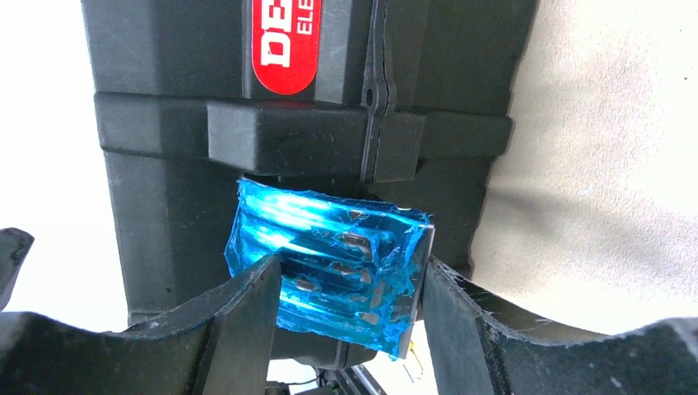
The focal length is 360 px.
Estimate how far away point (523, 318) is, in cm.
8.1
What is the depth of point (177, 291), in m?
0.17
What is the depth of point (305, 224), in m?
0.14
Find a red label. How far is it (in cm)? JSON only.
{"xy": [284, 18], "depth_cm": 12.8}
